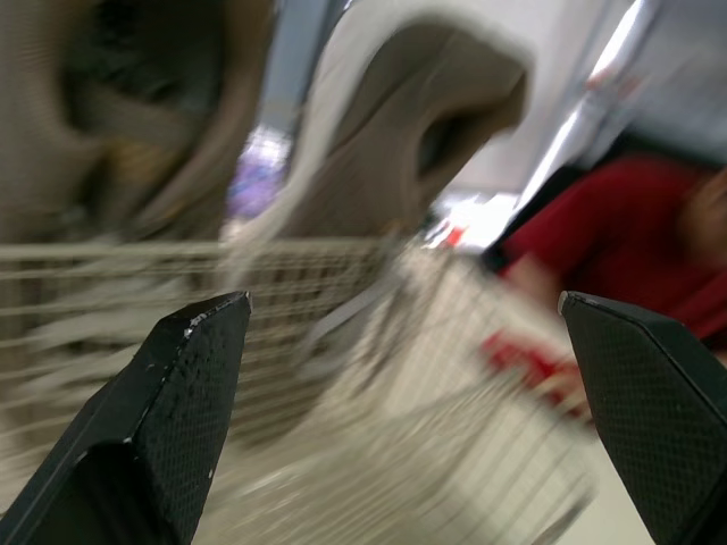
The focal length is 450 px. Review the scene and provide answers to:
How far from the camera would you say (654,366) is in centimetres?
7.0

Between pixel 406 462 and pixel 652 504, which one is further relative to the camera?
pixel 406 462

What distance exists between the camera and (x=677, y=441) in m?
0.065

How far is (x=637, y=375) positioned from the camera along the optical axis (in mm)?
74

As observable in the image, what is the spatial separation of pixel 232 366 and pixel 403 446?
0.272 m

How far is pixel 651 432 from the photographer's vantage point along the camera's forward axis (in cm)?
7.0

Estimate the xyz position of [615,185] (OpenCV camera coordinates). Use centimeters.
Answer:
(48.6, -17.0, 87.7)

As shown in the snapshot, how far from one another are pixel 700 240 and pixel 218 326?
3.214 ft

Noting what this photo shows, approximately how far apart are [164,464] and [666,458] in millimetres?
73

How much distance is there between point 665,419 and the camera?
6.7 cm

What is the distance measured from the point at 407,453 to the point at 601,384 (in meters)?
0.268

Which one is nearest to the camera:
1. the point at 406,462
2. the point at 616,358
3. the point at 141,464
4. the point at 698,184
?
the point at 141,464

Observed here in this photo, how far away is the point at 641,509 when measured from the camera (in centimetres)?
7.4

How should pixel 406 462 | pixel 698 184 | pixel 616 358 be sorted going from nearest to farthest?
pixel 616 358
pixel 406 462
pixel 698 184

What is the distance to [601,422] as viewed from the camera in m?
0.087

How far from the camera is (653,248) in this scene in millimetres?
858

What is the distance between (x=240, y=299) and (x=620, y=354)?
0.075 metres

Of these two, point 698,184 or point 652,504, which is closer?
point 652,504

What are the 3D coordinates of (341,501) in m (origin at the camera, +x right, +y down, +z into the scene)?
(-0.015, 0.136, 0.265)

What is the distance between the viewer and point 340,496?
0.874 ft

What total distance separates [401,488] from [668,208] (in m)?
0.826

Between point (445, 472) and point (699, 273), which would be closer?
point (445, 472)

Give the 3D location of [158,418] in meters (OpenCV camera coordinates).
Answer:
(-0.028, 0.020, 0.061)
